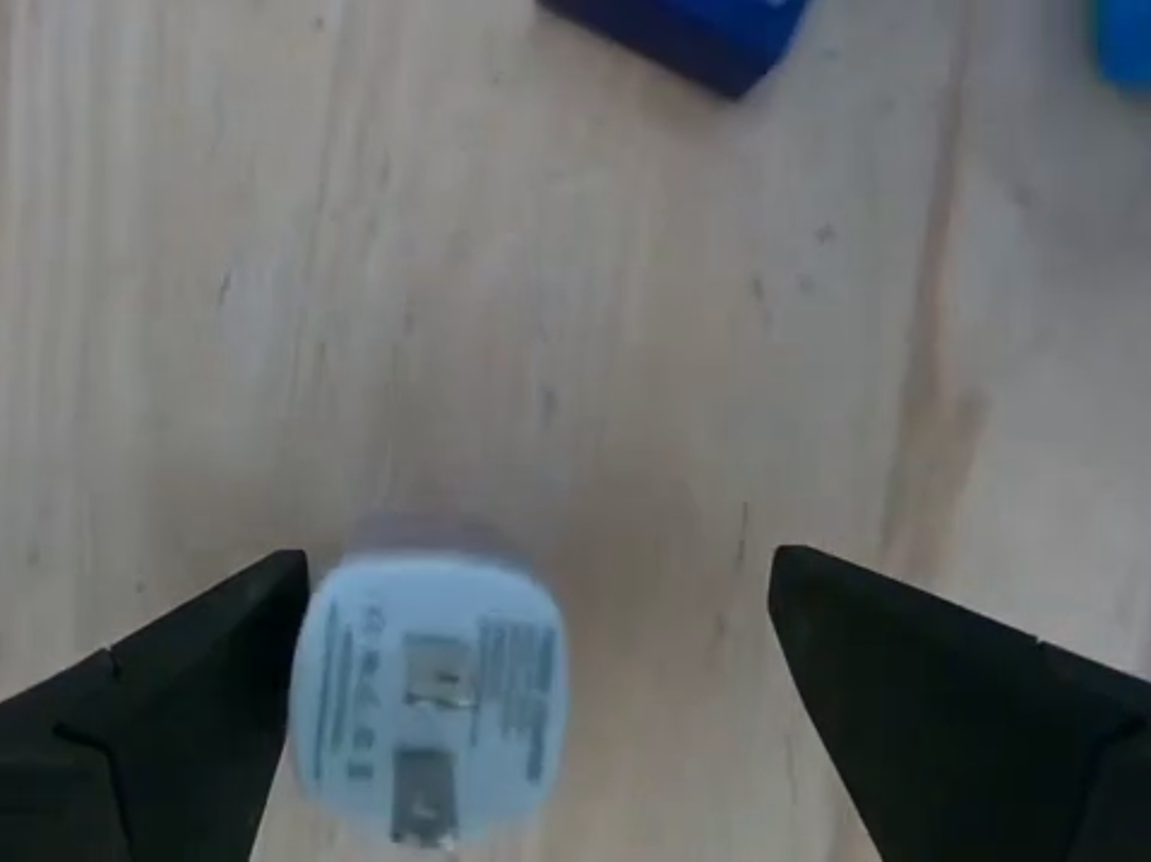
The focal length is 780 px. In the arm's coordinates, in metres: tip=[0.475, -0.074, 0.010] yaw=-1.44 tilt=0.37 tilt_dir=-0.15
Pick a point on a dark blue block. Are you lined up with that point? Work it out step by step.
Dark blue block: at (717, 37)
Going straight down, the gripper lands at: (537, 573)
Gap right in the image: about 0.025 m
Gap up in the image: about 0.074 m
Image right, in the arm's axes = (cos(yaw), sin(yaw)) = (cos(-1.44), sin(-1.44)) = (0.130, -0.991)
Image up, in the arm's axes = (-sin(yaw), cos(yaw)) = (0.991, 0.130)
Move = gap right * image right + gap up * image up = 0.025 * (0.130, -0.991) + 0.074 * (0.991, 0.130) = (0.077, -0.015) m
Goal = tip + move = (0.475, -0.074) + (0.077, -0.015) = (0.552, -0.089) m
Distance to move = sqrt(0.077^2 + (-0.015)^2) = 0.078 m
Lined up (within 0.02 m)? 0.078 >= 0.02, so no
